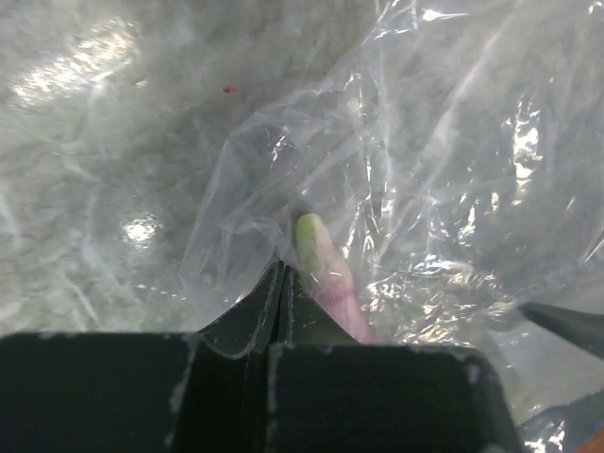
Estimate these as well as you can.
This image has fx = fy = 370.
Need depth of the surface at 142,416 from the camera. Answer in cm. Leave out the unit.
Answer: 2.9
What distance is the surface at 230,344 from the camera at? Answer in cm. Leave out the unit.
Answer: 7.2
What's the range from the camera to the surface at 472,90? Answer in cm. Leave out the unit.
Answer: 15.4
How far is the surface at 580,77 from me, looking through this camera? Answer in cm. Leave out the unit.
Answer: 16.6
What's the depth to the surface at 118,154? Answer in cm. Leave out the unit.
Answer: 12.7
